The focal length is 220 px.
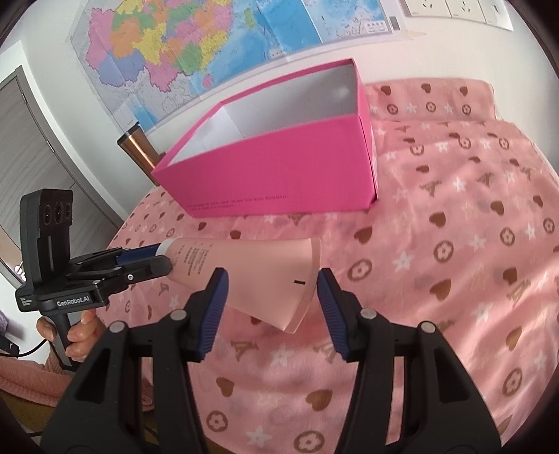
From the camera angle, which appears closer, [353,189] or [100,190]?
[353,189]

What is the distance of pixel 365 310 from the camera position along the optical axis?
2.96 inches

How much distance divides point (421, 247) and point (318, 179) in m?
0.11

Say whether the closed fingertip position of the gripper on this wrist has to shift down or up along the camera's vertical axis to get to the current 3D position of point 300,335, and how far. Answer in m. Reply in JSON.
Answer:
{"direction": "down", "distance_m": 0.049}

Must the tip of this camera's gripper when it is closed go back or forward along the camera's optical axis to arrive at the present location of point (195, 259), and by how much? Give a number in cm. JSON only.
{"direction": "forward", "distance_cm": 3.1}

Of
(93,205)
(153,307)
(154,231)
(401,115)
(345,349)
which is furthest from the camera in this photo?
(93,205)

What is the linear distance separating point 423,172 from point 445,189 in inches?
1.42

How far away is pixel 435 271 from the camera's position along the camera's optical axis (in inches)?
4.99

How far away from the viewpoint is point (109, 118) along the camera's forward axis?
0.61 metres

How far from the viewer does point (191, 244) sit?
17.6 cm

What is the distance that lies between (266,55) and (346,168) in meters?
0.33

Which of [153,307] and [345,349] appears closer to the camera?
[345,349]

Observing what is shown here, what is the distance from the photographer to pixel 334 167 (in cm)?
17.9

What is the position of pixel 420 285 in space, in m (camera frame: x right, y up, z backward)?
(0.111, -0.050, -0.127)

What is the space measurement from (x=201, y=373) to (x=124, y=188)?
124.7 centimetres

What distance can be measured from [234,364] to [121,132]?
0.88 metres

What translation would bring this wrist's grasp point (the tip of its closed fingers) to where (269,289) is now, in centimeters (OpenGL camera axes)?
(-0.2, -0.5, 0.6)

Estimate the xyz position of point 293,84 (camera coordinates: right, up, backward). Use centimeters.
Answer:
(4.0, 24.5, -33.5)

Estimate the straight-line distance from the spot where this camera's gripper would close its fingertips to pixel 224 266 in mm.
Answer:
36

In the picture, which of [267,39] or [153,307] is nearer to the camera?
[153,307]

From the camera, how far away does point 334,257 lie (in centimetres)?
18.3

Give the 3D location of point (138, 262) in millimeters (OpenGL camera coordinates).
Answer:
(-110, -36, -151)

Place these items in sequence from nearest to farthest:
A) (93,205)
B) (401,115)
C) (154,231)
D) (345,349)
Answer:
(345,349) → (401,115) → (154,231) → (93,205)

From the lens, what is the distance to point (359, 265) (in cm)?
16.6

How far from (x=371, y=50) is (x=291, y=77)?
15.8 centimetres

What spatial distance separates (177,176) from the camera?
0.26 metres

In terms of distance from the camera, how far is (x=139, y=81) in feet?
1.47
